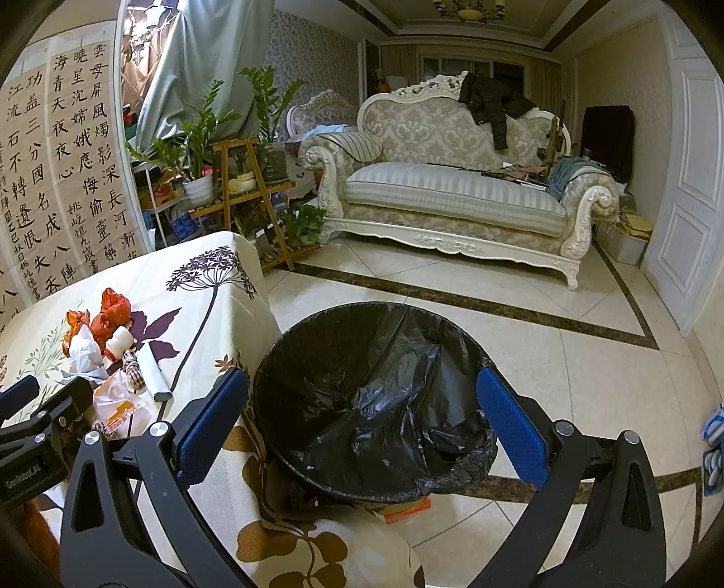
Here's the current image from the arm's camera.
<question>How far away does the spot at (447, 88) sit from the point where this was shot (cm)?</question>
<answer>about 161.5 cm</answer>
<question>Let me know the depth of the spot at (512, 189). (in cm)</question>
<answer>about 122.5 cm</answer>
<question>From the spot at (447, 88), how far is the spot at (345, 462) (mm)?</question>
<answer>about 2279 mm</answer>
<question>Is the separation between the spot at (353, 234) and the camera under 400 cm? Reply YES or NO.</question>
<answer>YES</answer>
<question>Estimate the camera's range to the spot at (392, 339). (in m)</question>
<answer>about 0.388 m</answer>
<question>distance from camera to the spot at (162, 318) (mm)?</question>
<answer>about 270 mm</answer>
